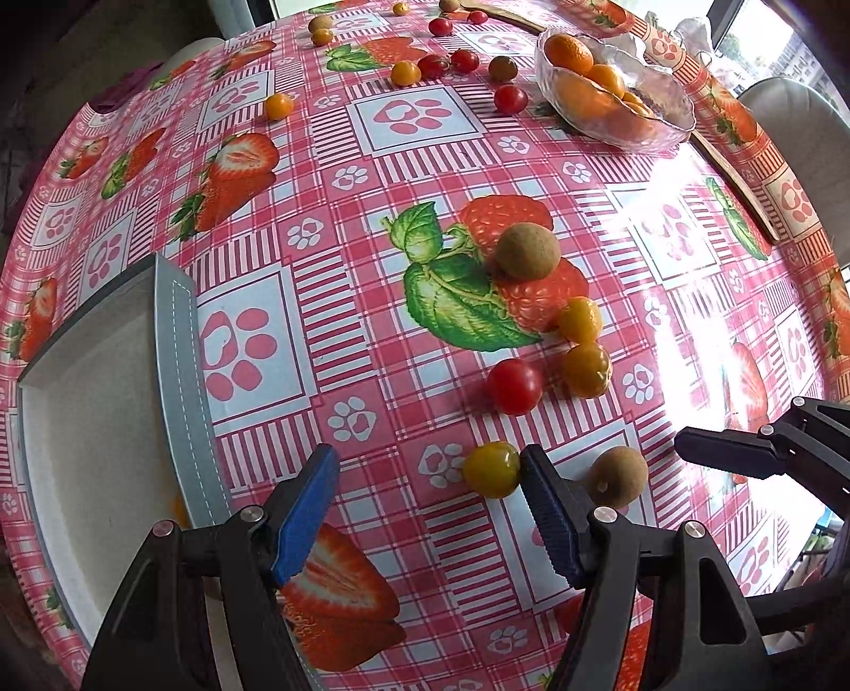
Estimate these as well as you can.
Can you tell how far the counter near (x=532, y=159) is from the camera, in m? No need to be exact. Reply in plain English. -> The counter near (x=532, y=159) lies at roughly 0.16 m from the camera.
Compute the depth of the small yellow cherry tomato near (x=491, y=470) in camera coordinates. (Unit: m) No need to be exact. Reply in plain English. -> Relative to the camera, the small yellow cherry tomato near (x=491, y=470) sits at a depth of 0.11 m.
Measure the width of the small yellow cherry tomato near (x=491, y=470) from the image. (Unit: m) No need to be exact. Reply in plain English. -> A gripper closing on the small yellow cherry tomato near (x=491, y=470) needs an opening of about 0.02 m.
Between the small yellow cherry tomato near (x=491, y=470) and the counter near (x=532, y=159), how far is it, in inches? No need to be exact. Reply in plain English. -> The actual distance between the counter near (x=532, y=159) and the small yellow cherry tomato near (x=491, y=470) is close to 7 in.
